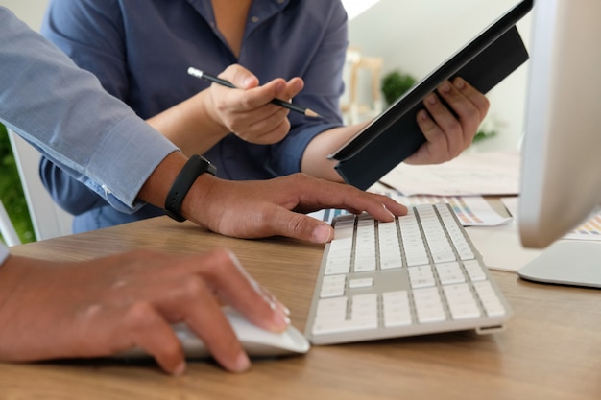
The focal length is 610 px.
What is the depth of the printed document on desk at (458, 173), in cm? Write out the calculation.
Endpoints: (380, 178), (520, 175)
Real size ≈ 24.5 cm
Apparent size = √((520 - 380)² + (178 - 175)²) = 140 px
Depth = focal length × real size / apparent size = 610 × 24.5 / 140 = 106.8 cm
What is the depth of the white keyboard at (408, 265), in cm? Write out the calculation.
Endpoints: (306, 325), (510, 310)
Real size ≈ 13.9 cm
Apparent size = √((510 - 306)² + (325 - 310)²) = 205 px
Depth = focal length × real size / apparent size = 610 × 13.9 / 205 = 41.4 cm
